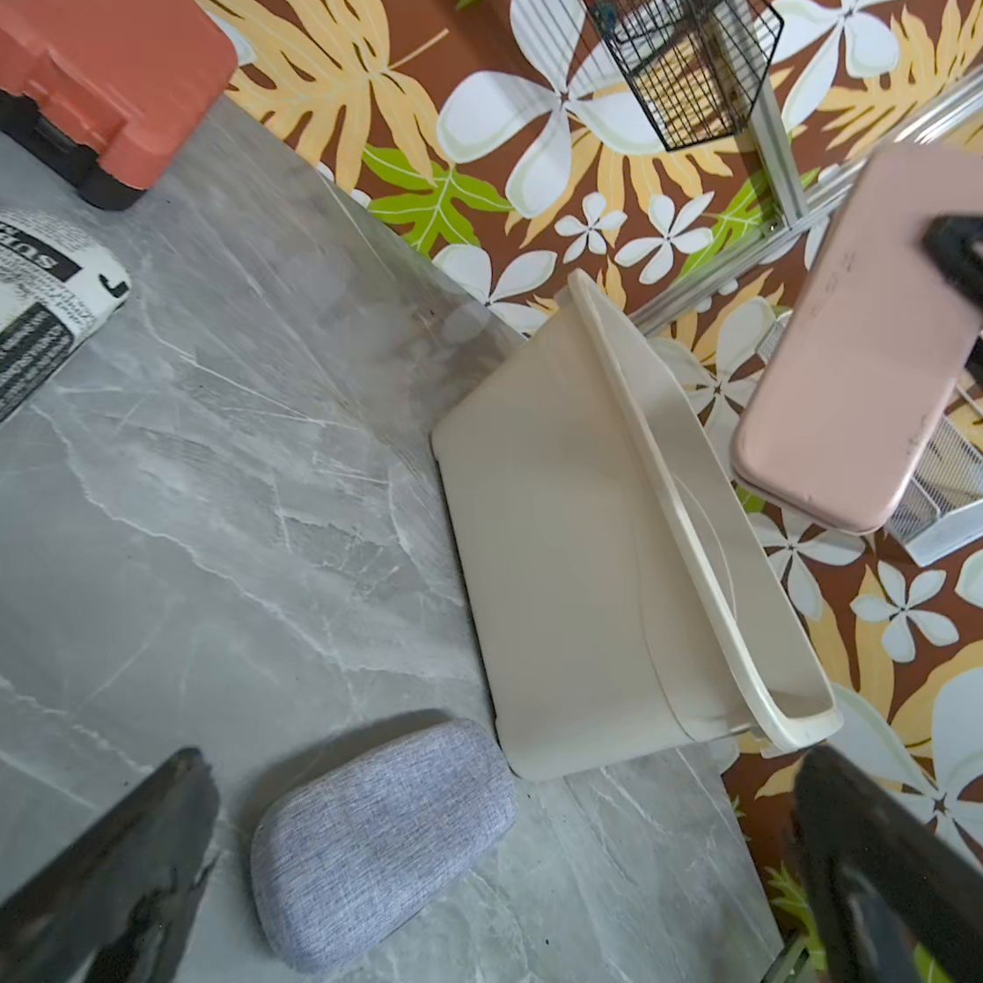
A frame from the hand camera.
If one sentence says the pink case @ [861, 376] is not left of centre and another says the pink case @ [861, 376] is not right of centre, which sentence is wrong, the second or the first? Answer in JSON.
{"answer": "the second"}
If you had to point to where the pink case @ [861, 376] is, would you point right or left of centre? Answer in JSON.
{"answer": "right"}
